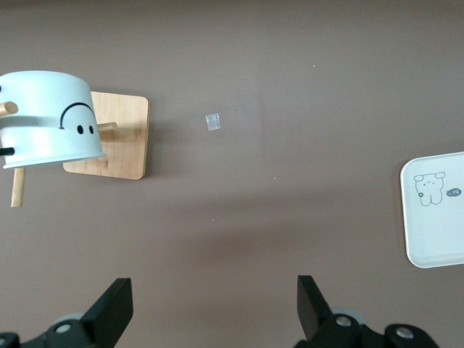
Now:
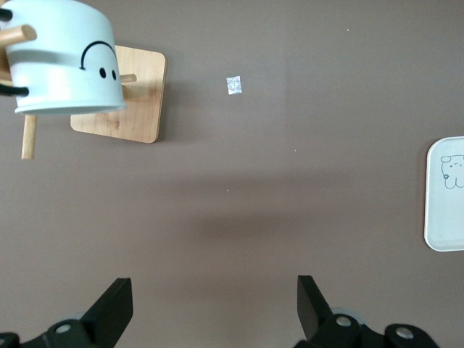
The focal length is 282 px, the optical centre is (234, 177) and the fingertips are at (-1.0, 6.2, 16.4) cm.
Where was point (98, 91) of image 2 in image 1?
[76, 146]
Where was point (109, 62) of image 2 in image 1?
[86, 119]
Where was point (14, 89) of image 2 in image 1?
[3, 149]
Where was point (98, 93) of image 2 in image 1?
[77, 147]
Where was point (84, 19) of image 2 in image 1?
[62, 86]
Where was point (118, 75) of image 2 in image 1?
[96, 128]
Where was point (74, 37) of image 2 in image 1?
[53, 102]
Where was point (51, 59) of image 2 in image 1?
[34, 122]
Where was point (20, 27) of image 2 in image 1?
[4, 104]
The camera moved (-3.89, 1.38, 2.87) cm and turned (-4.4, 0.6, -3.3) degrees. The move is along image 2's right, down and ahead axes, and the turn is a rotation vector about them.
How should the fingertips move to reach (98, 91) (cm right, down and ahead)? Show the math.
Same point in image 1: (76, 146)
Lens distortion: small
Corrected for the turn = (76, 146) rotated by (4.4, -0.6, 3.3) degrees = (73, 114)
Disparity in x = 73 − 98 = -25 px
Pixels from centre = 73 − 234 = -161 px
Depth = (focal length × move right − pixels from centre × move ahead) / disparity = (282 × (-3.89) − (-161) × 2.87) / (-25) = (-1096.98 − (-462.07)) / (-25) = -634.91 / (-25) = 25.4 cm
Right of the camera = (x − centre x) × depth / focal length = (98 − 234) × 25.4 / 282 = -12.2 cm
Down from the camera = (y − centre y) × depth / focal length = (91 − 177) × 25.4 / 282 = -7.7 cm
Offset = (right, down, depth) − fingertips = (-12.2, -7.7, 25.4) − (-1.0, 6.2, 16.4) = (-11.2, -13.9, 9.0) cm
Between the fingers? no
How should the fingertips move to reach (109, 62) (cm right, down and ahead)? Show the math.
Same point in image 1: (86, 119)
Lens distortion: small
Corrected for the turn = (86, 119) rotated by (4.4, -0.6, 3.3) degrees = (83, 87)
Disparity in x = 83 − 109 = -26 px
Pixels from centre = 83 − 234 = -151 px
Depth = (focal length × move right − pixels from centre × move ahead) / disparity = (282 × (-3.89) − (-151) × 2.87) / (-26) = (-1096.98 − (-433.37)) / (-26) = -663.61 / (-26) = 25.5 cm
Right of the camera = (x − centre x) × depth / focal length = (109 − 234) × 25.5 / 282 = -11.3 cm
Down from the camera = (y − centre y) × depth / focal length = (62 − 177) × 25.5 / 282 = -10.4 cm
Offset = (right, down, depth) − fingertips = (-11.3, -10.4, 25.5) − (-1.0, 6.2, 16.4) = (-10.3, -16.6, 9.1) cm
Between the fingers? no
